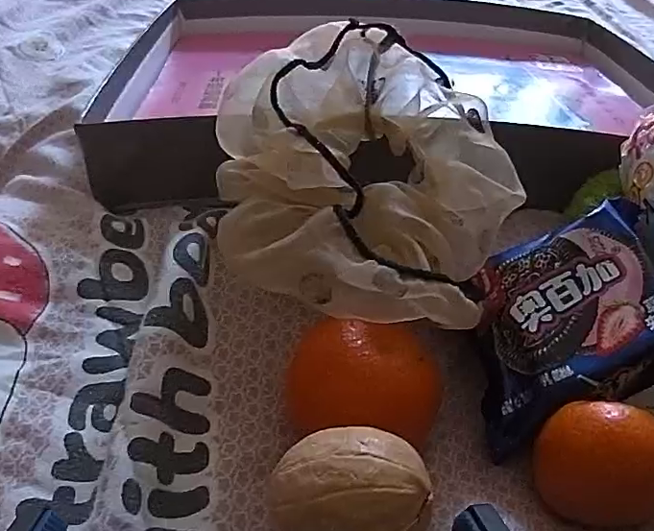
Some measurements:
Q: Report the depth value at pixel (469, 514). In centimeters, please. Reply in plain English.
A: Its depth is about 10.6cm.
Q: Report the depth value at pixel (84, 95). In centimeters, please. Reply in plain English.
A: Its depth is about 28.7cm.
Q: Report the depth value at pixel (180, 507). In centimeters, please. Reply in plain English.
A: Its depth is about 12.1cm.
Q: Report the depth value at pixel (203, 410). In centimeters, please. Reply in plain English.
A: Its depth is about 14.3cm.
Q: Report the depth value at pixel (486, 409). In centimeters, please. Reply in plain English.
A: Its depth is about 14.8cm.
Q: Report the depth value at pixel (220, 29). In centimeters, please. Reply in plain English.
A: Its depth is about 38.2cm.
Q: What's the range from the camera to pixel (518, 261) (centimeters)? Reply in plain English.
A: That's 16.0cm.
